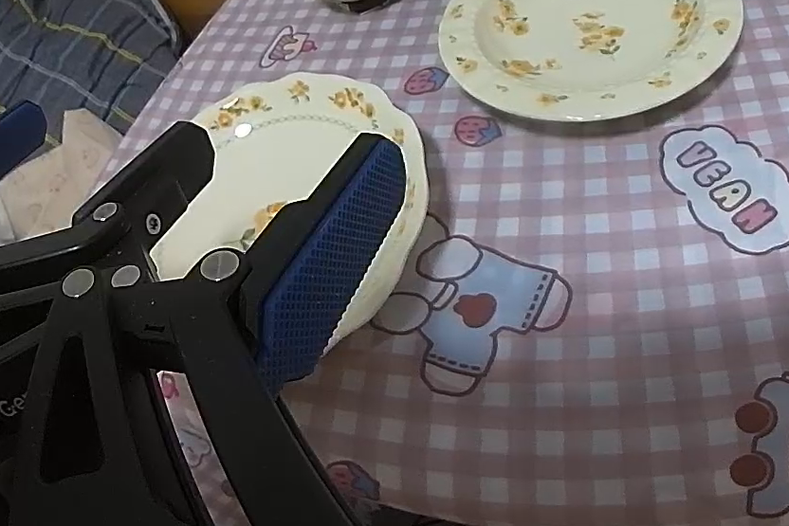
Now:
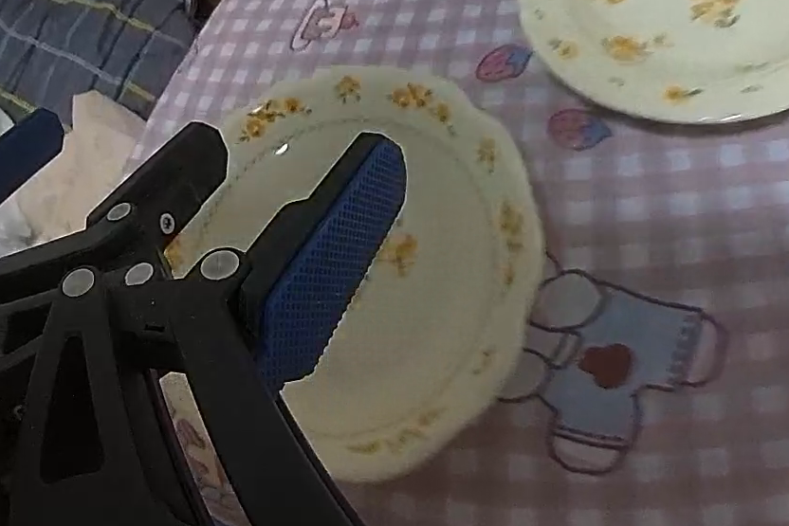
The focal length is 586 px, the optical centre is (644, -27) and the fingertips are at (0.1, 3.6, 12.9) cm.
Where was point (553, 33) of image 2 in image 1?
[460, 53]
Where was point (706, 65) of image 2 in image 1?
[583, 82]
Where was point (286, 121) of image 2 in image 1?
[250, 116]
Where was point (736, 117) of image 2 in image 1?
[591, 118]
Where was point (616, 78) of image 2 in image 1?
[502, 86]
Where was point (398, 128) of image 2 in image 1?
[337, 123]
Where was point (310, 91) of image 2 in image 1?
[270, 92]
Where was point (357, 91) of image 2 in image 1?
[307, 93]
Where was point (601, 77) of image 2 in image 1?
[491, 85]
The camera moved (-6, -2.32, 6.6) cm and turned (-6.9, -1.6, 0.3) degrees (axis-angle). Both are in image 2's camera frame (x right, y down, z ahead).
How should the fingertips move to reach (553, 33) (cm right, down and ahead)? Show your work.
Match in image 1: (460, 53)
Lens distortion: too large to triangulate
Depth by eye ≈ 29.7 cm
Right of the camera = (x - centre x) · depth / focal length = (553 - 644) · 29.7 / 586 = -4.6 cm
Down from the camera = (y - centre y) · depth / focal length = (33 - (-27)) · 29.7 / 586 = 3.0 cm
From the fingertips = (right, down, depth) - fingertips = (-4.6, 3.0, 29.7) - (0.1, 3.6, 12.9) = (-4.7, -0.6, 16.8) cm
If I closed now, would that point be between the fingertips? no
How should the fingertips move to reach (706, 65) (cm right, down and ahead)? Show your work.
Match in image 1: (583, 82)
Lens distortion: small
Corrected for the turn = (583, 82) rotated by (6.9, 1.6, -0.3) degrees = (601, 10)
Shift in x = 601 - 706 = -105 px
Pixels from centre = 601 - 644 = -43 px
Depth = (focal length · move right - pixels from centre · move ahead) / shift = (586 · (-6) - (-43) · 6.6) / (-105) = (-3516 - (-283.8)) / (-105) = -3232.2 / (-105) = 30.8 cm
Right of the camera = (x - centre x) · depth / focal length = (706 - 644) · 30.8 / 586 = 3.3 cm
Down from the camera = (y - centre y) · depth / focal length = (65 - (-27)) · 30.8 / 586 = 4.8 cm
From the fingertips = (right, down, depth) - fingertips = (3.3, 4.8, 30.8) - (0.1, 3.6, 12.9) = (3.2, 1.2, 17.9) cm
If I closed now, would that point be between the fingertips? no
